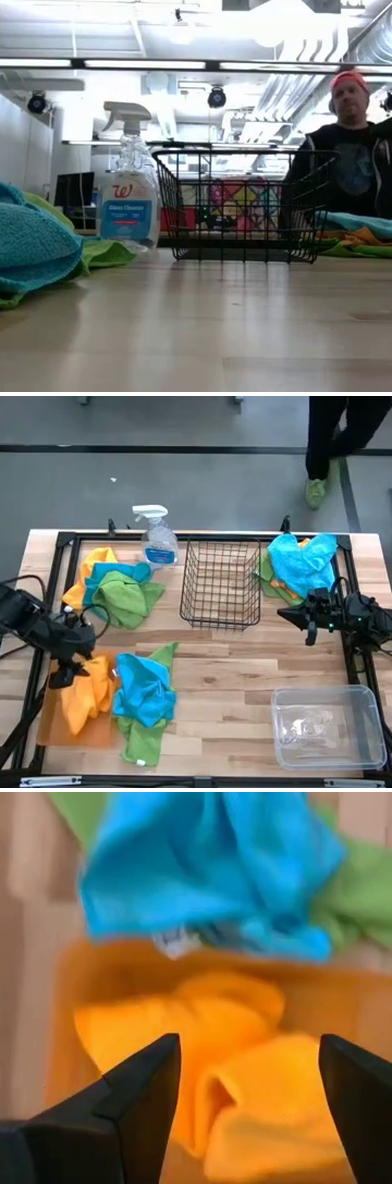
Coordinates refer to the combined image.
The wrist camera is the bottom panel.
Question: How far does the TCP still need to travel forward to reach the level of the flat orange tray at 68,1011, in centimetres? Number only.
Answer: 13.8

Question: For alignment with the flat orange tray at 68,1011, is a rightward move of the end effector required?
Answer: nope

